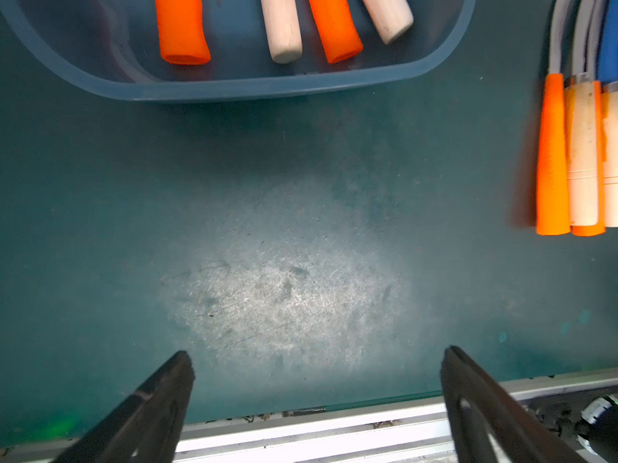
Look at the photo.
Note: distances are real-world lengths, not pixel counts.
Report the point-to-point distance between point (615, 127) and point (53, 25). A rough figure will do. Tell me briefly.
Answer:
The 3D distance between point (615, 127) and point (53, 25) comes to 46 cm.
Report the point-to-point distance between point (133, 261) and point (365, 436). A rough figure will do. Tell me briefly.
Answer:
The 3D distance between point (133, 261) and point (365, 436) comes to 28 cm.
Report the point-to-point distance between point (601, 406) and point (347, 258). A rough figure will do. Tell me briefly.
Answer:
The 3D distance between point (601, 406) and point (347, 258) comes to 39 cm.
